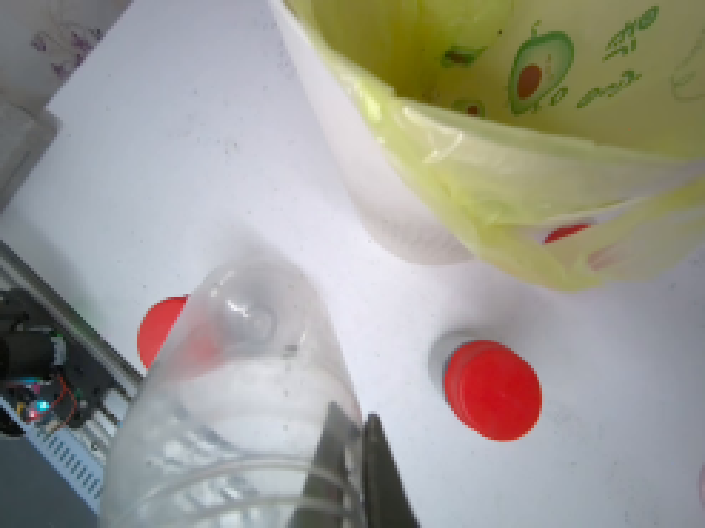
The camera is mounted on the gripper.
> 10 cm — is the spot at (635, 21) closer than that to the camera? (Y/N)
N
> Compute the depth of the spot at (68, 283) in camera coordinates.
around 41.3 cm
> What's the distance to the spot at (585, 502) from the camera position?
around 33.0 cm
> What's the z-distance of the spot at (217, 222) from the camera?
around 41.1 cm
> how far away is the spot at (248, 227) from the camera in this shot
around 40.6 cm
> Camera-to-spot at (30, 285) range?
around 41.3 cm
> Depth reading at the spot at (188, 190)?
around 42.1 cm
